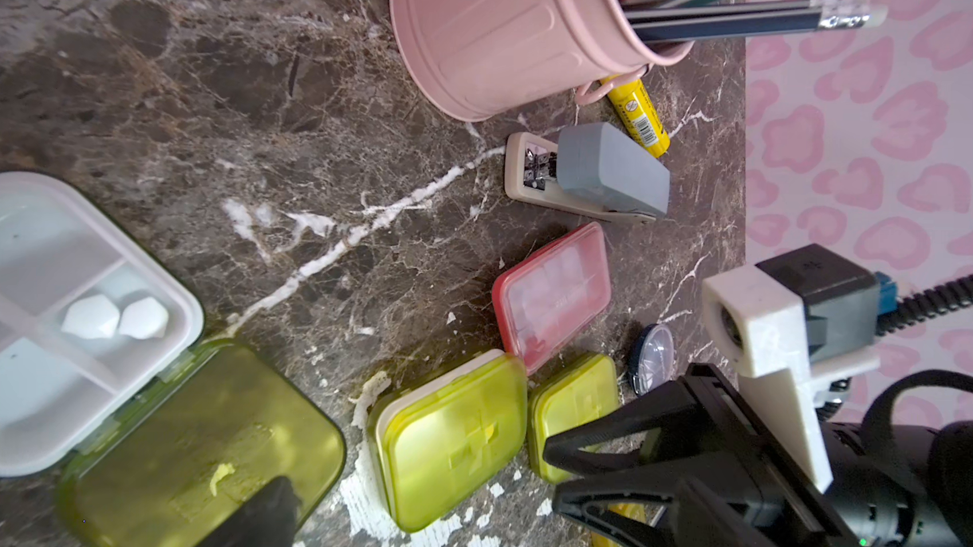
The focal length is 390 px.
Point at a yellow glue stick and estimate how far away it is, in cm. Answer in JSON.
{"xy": [630, 100], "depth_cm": 30.8}
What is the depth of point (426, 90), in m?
0.206
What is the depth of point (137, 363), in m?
0.130
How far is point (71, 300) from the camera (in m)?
0.119
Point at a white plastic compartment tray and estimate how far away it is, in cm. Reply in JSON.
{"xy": [35, 250], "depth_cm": 11.3}
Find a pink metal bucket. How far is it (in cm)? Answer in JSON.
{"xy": [512, 28], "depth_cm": 15.1}
